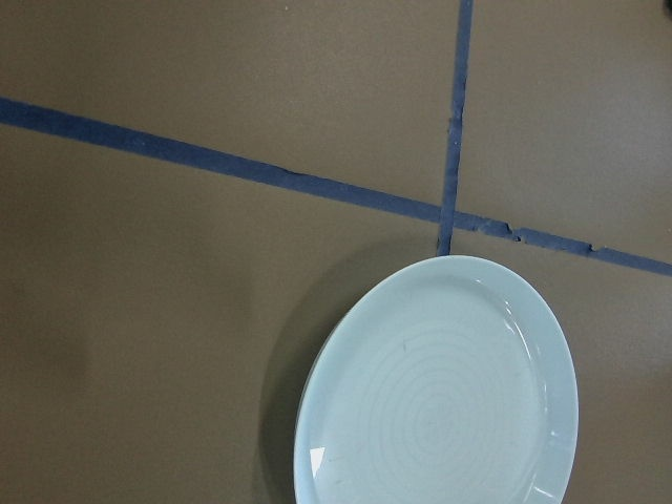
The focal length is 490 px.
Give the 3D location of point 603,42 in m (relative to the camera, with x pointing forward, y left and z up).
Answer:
(0.349, -0.192, 0.152)

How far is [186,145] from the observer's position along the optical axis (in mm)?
216

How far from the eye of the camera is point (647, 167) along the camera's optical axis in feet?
1.211

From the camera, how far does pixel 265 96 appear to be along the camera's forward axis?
0.233 metres

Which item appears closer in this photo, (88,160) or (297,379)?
(88,160)

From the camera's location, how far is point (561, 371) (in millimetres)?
302

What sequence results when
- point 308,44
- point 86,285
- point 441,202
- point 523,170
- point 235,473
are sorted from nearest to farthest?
point 86,285, point 235,473, point 308,44, point 441,202, point 523,170

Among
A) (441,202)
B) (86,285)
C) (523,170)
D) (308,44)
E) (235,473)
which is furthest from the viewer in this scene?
(523,170)

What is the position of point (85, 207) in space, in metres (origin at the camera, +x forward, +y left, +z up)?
(0.197, 0.101, 0.019)

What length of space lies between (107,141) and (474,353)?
0.218 meters

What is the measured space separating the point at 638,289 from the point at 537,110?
0.159 metres

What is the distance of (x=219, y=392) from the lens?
22.0cm

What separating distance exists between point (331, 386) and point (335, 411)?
13mm

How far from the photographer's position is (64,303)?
19.3cm

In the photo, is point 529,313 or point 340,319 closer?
point 340,319

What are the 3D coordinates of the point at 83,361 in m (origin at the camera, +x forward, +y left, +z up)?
(0.196, 0.102, -0.043)

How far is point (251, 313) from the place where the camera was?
0.228 meters

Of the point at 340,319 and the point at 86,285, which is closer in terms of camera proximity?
the point at 86,285

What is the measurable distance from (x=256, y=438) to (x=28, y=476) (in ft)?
0.299

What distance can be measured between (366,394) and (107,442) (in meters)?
0.120

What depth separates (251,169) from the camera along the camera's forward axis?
229 mm

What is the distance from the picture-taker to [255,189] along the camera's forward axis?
0.230 m

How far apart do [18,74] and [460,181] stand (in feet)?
0.725
